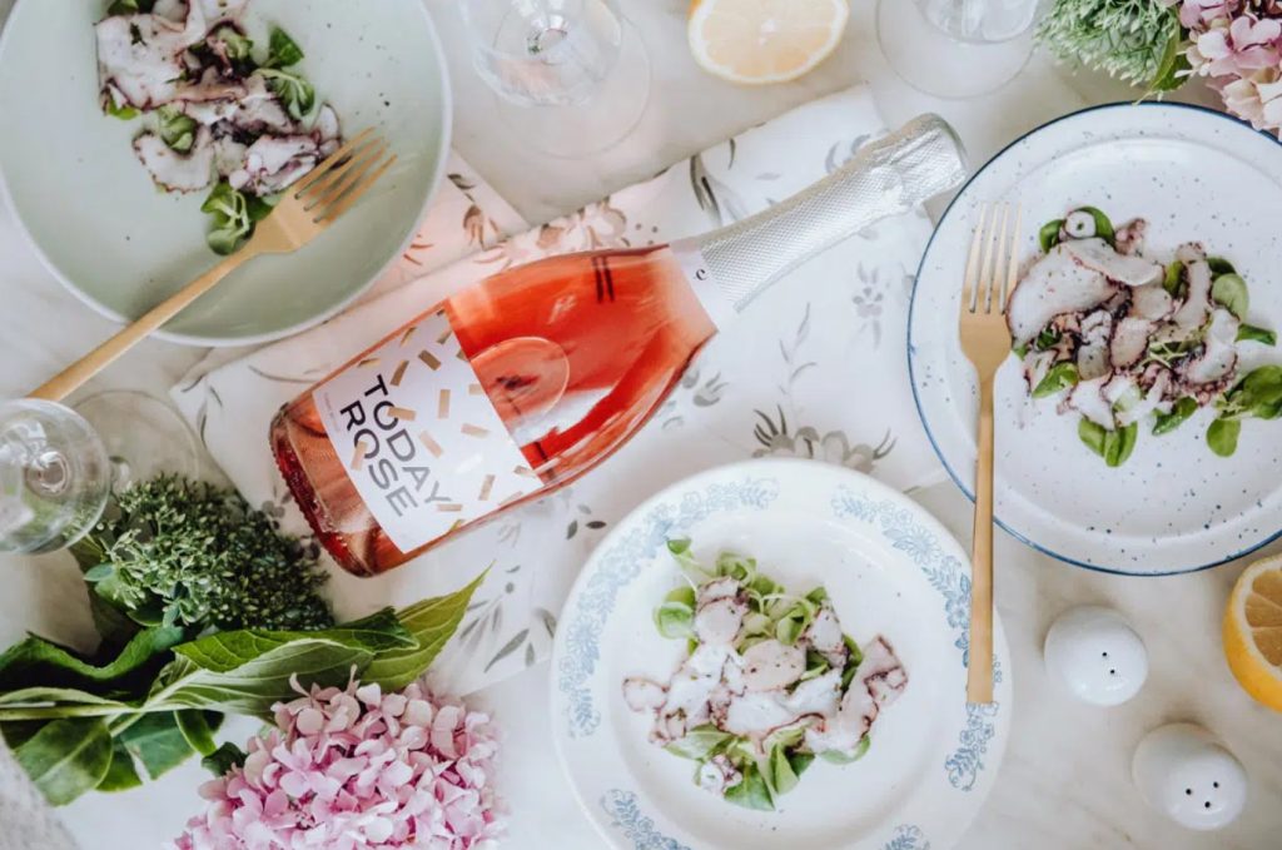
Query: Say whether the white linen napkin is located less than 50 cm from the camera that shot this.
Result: nope
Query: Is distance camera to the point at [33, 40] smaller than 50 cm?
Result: nope
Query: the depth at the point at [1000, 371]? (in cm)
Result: 71.1
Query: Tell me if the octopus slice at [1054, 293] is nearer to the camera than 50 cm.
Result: nope
